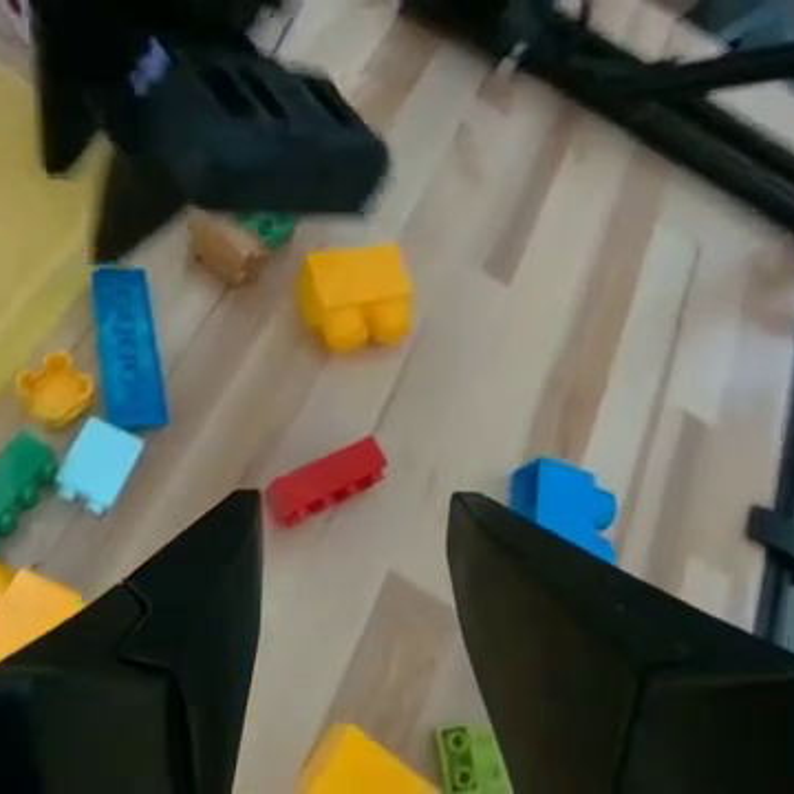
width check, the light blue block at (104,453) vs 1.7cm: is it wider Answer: yes
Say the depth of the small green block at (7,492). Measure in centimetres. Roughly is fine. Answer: Somewhere near 34cm.
